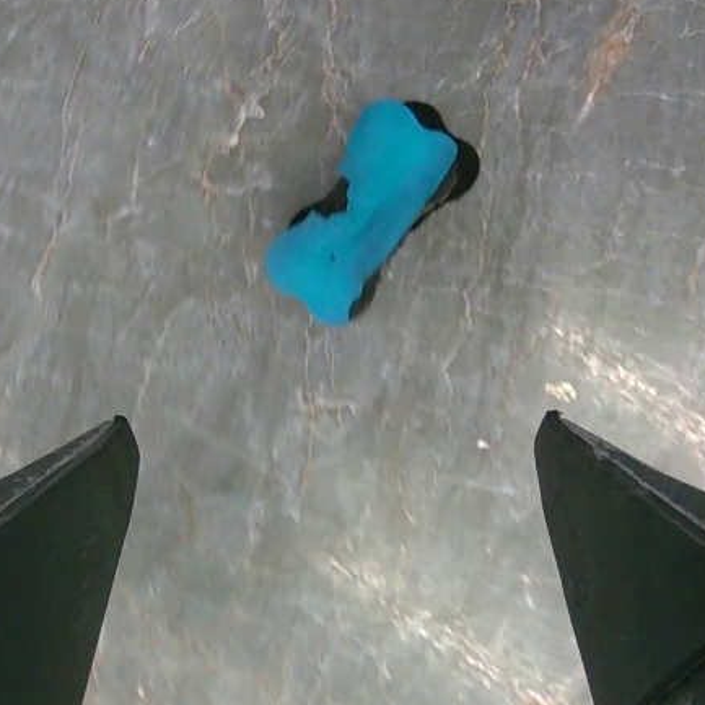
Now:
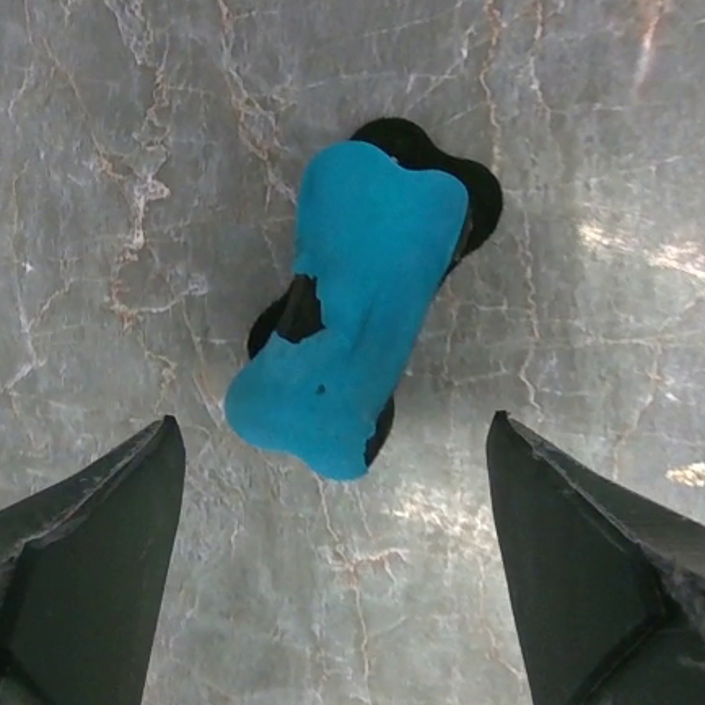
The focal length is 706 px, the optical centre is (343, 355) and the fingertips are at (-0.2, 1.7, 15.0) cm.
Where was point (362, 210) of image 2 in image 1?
[389, 146]
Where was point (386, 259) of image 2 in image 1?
[397, 179]
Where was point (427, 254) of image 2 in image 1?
[423, 181]
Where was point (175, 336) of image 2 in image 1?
[238, 213]
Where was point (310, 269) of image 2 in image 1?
[347, 175]
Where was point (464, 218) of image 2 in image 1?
[452, 168]
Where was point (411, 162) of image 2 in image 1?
[428, 124]
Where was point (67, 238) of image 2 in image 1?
[185, 128]
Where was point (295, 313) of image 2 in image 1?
[330, 200]
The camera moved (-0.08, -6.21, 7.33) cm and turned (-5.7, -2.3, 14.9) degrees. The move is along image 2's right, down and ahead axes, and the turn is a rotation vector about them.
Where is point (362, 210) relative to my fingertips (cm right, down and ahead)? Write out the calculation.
Same point in image 1: (389, 146)
Lens distortion: small
Without the rotation = (389, 146) rotated by (5.7, 2.3, -14.9) degrees = (353, 58)
Parallax in y = 58 - 210 = -152 px
Pixels from centre = 58 - 355 = -297 px
Depth = (focal length · move down - pixels from centre · move ahead) / parallax = (706 · (-6.21) - (-297) · 7.33) / (-152) = (-4384.26 - (-2177.01)) / (-152) = -2207.25 / (-152) = 14.5 cm
Right of the camera = (x - centre x) · depth / focal length = (362 - 343) · 14.5 / 706 = 0.4 cm
Down from the camera = (y - centre y) · depth / focal length = (210 - 355) · 14.5 / 706 = -3.0 cm
Offset = (right, down, depth) - fingertips = (0.4, -3.0, 14.5) - (-0.2, 1.7, 15.0) = (0.6, -4.7, -0.5) cm
Between the fingers? no
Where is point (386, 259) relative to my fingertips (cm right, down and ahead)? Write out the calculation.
Same point in image 1: (397, 179)
Lens distortion: small
Without the rotation = (397, 179) rotated by (5.7, 2.3, -14.9) degrees = (369, 90)
Parallax in y = 90 - 259 = -169 px
Pixels from centre = 90 - 355 = -265 px
Depth = (focal length · move down - pixels from centre · move ahead) / parallax = (706 · (-6.21) - (-265) · 7.33) / (-169) = (-4384.26 - (-1942.45)) / (-169) = -2441.81 / (-169) = 14.4 cm
Right of the camera = (x - centre x) · depth / focal length = (386 - 343) · 14.4 / 706 = 0.9 cm
Down from the camera = (y - centre y) · depth / focal length = (259 - 355) · 14.4 / 706 = -2.0 cm
Offset = (right, down, depth) - fingertips = (0.9, -2.0, 14.4) - (-0.2, 1.7, 15.0) = (1.1, -3.7, -0.6) cm
Between the fingers? no
